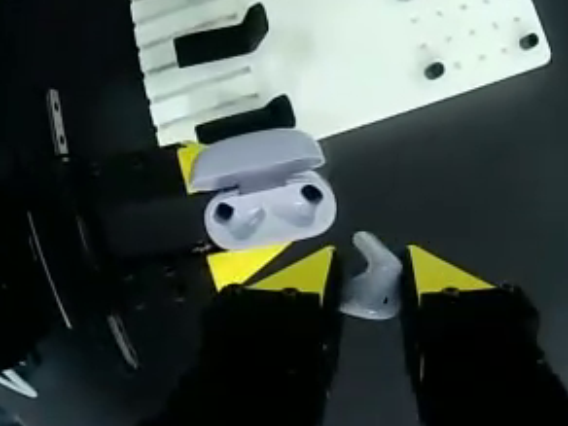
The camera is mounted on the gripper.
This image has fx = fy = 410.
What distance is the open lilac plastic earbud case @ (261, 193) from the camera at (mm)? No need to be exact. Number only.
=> 150
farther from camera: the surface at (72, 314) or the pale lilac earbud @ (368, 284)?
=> surface at (72, 314)
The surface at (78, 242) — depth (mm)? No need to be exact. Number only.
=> 168
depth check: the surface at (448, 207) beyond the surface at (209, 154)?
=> Yes
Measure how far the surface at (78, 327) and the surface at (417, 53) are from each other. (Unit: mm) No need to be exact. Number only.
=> 263
